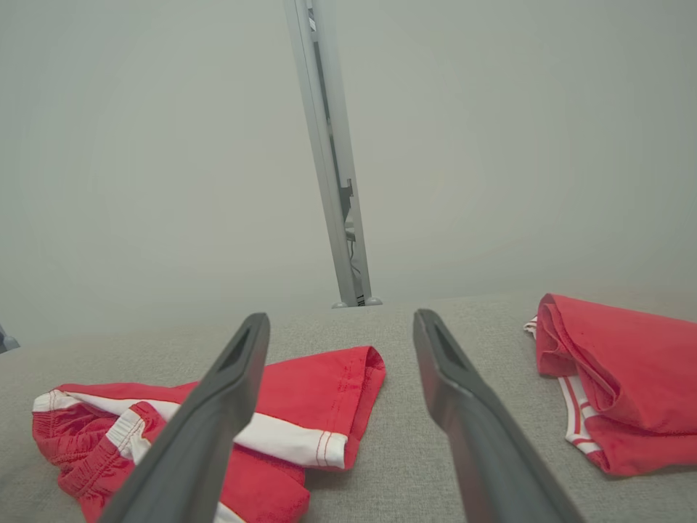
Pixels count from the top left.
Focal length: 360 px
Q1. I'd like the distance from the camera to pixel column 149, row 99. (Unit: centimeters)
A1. 69.5 centimeters

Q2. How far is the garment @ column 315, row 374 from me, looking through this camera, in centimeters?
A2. 29.7 centimeters

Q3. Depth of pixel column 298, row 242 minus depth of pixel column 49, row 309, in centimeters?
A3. -12.3 centimeters

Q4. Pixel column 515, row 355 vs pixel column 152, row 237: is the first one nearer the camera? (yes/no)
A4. yes

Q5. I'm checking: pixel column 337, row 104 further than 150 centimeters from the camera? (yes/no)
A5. no

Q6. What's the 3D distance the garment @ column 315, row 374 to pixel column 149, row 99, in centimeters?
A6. 66.9 centimeters

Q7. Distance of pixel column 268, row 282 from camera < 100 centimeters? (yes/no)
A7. yes

